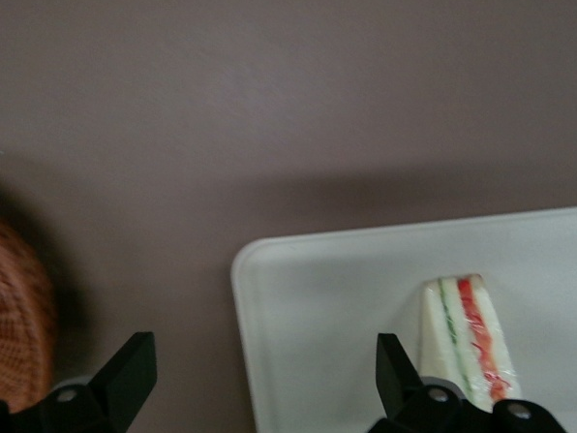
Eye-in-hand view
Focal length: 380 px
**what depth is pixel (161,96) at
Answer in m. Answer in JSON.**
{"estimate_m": 0.301}

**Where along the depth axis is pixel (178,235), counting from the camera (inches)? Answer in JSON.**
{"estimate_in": 12.8}

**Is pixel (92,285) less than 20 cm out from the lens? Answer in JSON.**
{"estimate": false}

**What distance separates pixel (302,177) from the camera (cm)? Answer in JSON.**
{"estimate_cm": 30.7}

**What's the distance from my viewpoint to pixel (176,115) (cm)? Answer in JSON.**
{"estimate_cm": 30.3}

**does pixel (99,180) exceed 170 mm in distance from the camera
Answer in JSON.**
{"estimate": true}

